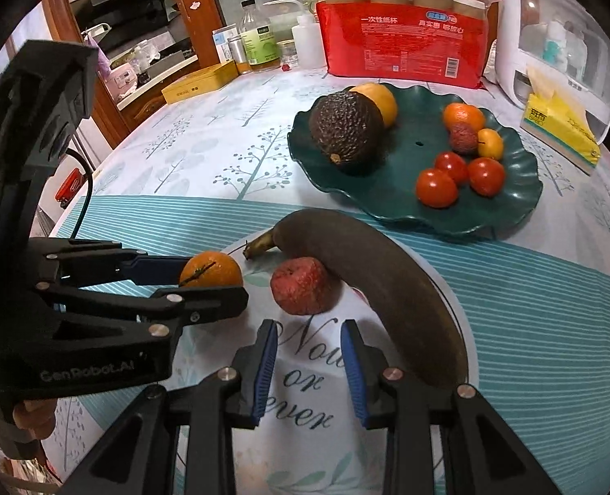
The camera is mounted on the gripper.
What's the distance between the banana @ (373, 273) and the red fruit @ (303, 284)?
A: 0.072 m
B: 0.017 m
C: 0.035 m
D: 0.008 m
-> C
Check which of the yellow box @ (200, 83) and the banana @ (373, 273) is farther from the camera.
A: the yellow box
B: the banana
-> A
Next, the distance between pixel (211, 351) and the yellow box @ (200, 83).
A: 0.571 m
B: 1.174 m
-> A
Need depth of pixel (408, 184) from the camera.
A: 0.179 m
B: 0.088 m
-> A
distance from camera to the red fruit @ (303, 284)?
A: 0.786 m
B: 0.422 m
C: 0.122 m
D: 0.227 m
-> C
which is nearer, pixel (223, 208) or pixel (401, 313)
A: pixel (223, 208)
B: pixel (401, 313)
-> B
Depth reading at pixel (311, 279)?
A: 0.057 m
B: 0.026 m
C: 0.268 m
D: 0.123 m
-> D
